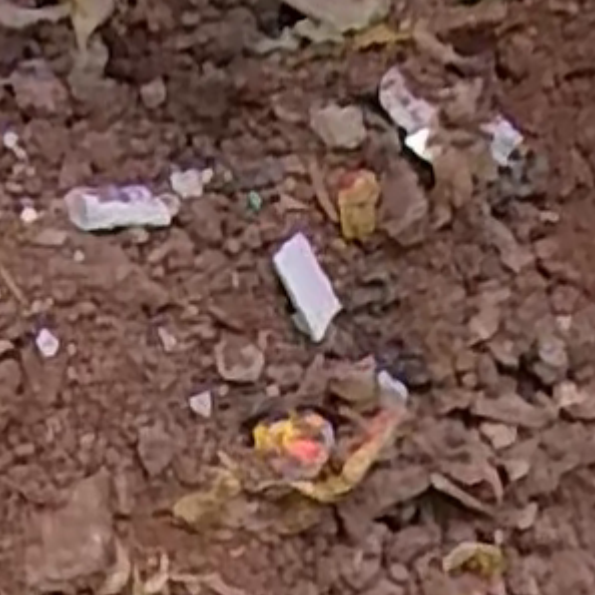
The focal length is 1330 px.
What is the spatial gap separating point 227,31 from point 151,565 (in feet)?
1.95

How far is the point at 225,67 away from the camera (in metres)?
1.38

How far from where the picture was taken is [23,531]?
3.305ft

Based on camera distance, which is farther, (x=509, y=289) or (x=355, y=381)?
(x=509, y=289)

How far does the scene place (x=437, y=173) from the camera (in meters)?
1.26

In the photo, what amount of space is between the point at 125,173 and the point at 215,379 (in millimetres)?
211

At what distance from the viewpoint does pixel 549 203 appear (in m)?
1.40

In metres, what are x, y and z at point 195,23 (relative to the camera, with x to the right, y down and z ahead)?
(-0.107, -0.285, 1.377)

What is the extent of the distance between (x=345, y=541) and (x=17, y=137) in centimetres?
46.5

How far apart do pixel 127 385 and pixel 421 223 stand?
33.5 cm

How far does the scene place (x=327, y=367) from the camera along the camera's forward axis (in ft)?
3.87

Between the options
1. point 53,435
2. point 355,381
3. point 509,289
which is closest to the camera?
point 53,435

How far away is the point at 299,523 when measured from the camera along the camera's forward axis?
1144mm

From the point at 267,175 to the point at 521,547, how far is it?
1.416 ft

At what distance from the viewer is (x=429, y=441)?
1.21 m

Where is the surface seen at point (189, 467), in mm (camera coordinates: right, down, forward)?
(-91, 143, 1109)

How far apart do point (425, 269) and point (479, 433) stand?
16.0cm

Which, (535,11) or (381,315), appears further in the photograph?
(535,11)

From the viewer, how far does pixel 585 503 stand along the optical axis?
1.38 meters

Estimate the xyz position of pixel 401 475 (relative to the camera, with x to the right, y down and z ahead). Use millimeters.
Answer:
(91, 159, 1192)

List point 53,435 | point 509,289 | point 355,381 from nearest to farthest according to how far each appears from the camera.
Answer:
point 53,435 → point 355,381 → point 509,289

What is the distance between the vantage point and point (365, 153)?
1267 millimetres
